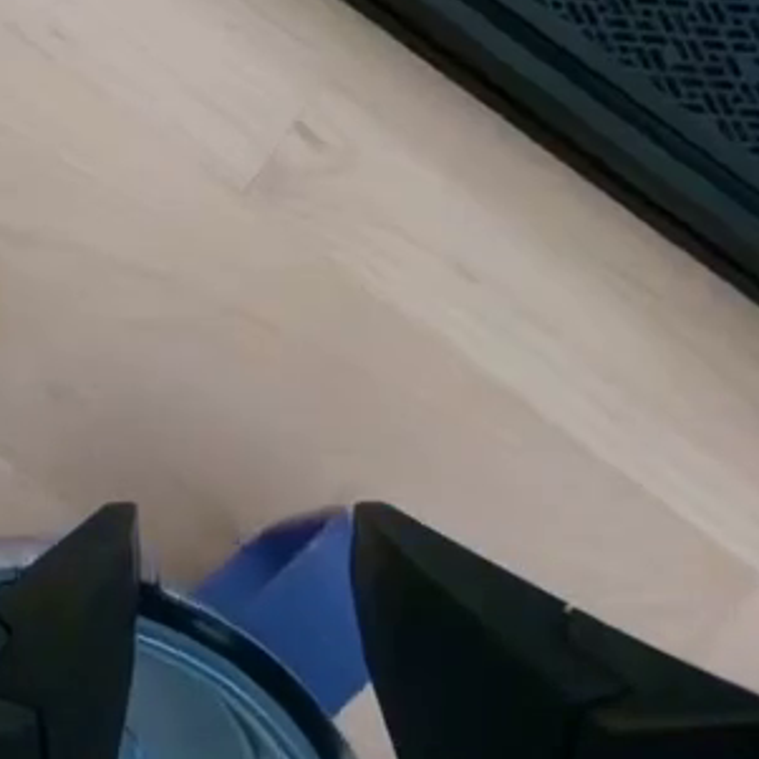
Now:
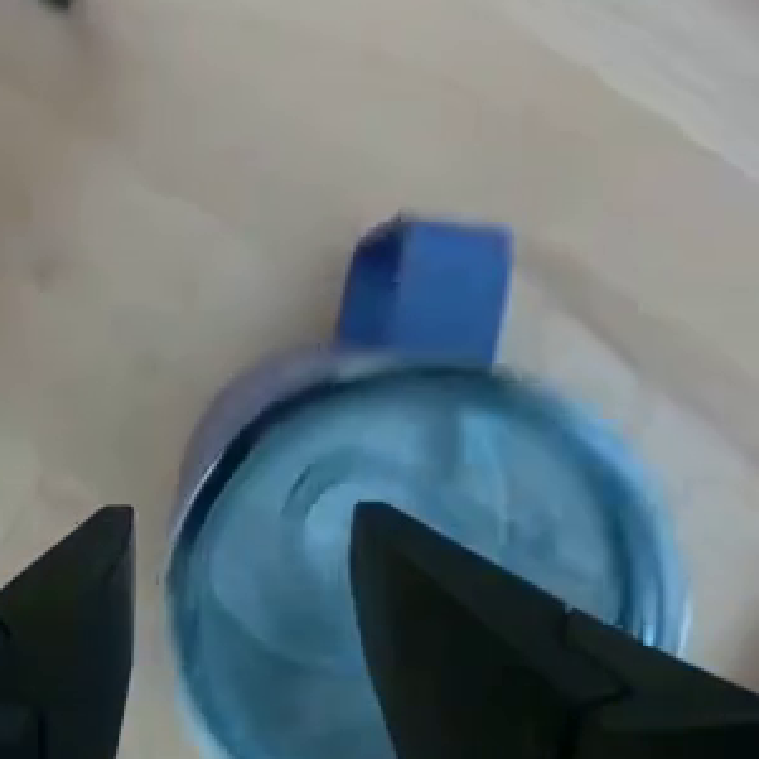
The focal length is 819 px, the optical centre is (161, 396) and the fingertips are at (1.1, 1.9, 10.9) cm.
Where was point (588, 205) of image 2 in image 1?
[425, 468]
